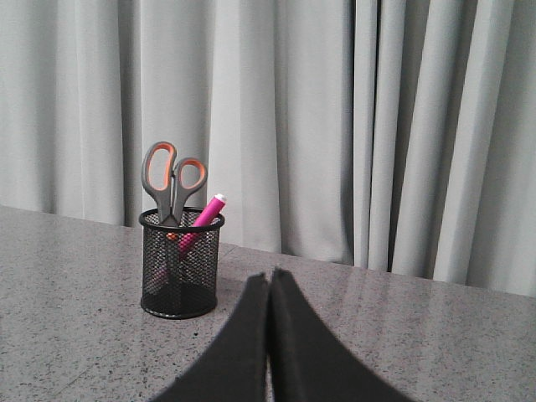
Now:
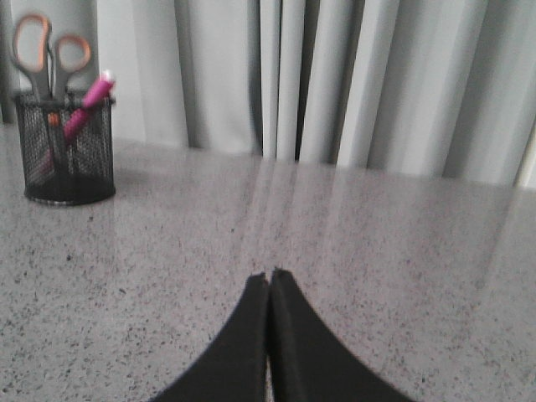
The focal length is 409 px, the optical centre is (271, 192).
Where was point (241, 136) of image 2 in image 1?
[332, 243]
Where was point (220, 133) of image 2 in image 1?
[311, 239]
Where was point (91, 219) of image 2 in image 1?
[196, 335]
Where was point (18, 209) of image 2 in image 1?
[135, 321]
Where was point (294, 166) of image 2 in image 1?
[387, 276]
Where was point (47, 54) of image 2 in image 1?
[171, 177]
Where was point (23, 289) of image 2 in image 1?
out of view
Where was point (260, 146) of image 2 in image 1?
[351, 255]
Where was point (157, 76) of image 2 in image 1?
[256, 188]
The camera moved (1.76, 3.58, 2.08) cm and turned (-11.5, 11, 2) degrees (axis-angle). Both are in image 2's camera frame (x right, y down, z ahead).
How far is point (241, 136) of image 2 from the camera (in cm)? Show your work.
In image 1: (332, 243)
Lens distortion: small
Corrected for the turn = (332, 243) rotated by (11.5, -11, -2) degrees = (253, 159)
Shift in y = 159 - 136 = 23 px
Pixels from centre = 159 - 192 = -33 px
Depth = (focal length × move down - pixels from centre × move ahead) / shift = (409 × 3.58 - (-33) × 2.08) / 23 = (1464.22 - (-68.64)) / 23 = 1532.86 / 23 = 66.6 cm
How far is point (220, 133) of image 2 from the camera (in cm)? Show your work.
In image 1: (311, 239)
Lens distortion: small
Corrected for the turn = (311, 239) rotated by (11.5, -11, -2) degrees = (232, 156)
Shift in y = 156 - 133 = 23 px
Pixels from centre = 156 - 192 = -36 px
Depth = (focal length × move down - pixels from centre × move ahead) / shift = (409 × 3.58 - (-36) × 2.08) / 23 = (1464.22 - (-74.88)) / 23 = 1539.1 / 23 = 66.9 cm
